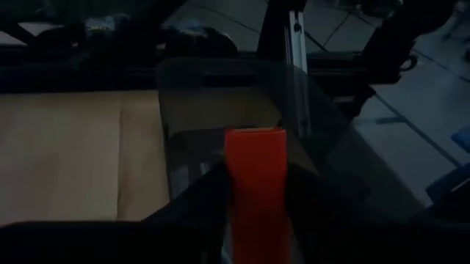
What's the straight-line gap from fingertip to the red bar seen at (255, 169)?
I'd put it at 1.8 centimetres.
